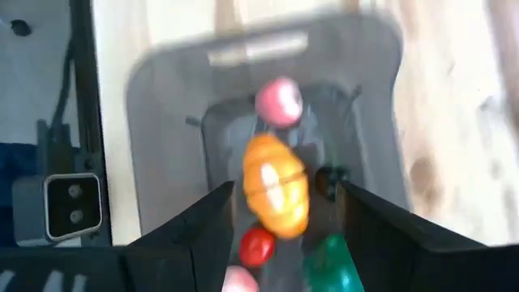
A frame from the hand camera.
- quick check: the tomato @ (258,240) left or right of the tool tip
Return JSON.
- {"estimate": "left"}
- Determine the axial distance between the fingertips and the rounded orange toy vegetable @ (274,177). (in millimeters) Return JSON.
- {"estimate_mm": 56}
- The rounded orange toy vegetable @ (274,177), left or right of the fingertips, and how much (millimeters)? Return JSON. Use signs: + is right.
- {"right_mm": -4}
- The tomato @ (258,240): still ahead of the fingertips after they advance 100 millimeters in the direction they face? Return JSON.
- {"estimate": false}
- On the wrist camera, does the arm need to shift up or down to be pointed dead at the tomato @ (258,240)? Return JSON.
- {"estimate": "down"}
